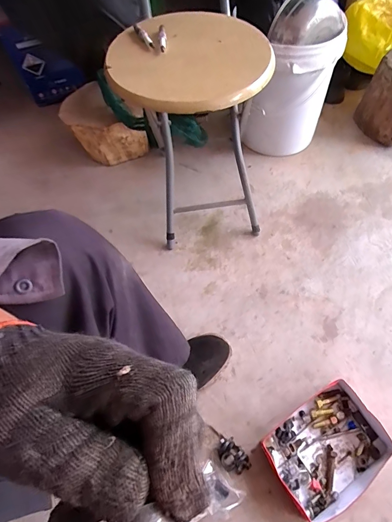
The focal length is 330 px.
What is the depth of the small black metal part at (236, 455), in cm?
62.5
